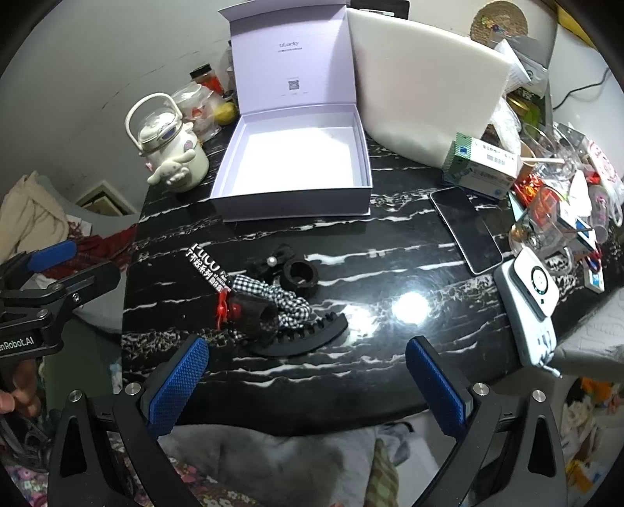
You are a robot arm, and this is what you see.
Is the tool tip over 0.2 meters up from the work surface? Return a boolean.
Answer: False.
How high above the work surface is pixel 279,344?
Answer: 0.015 meters.
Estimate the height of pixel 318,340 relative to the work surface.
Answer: 0.017 meters.
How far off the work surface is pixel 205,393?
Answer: 0.000 meters.
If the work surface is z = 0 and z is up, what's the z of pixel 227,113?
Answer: 0.038 meters.
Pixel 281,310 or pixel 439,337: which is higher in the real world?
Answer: Pixel 281,310.
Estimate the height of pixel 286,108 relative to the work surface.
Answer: 0.058 meters.
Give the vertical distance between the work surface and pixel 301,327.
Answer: 0.016 meters.
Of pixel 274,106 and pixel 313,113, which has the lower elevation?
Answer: Pixel 313,113.
